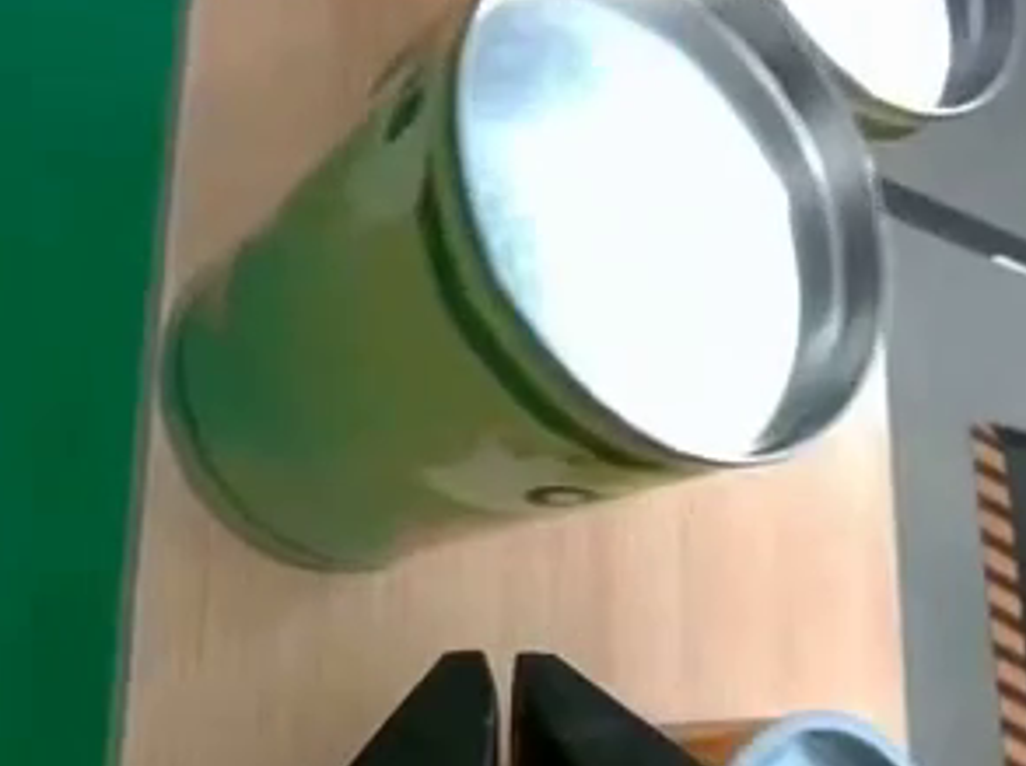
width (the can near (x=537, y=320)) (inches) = 2.4
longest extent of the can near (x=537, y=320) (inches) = 4.5
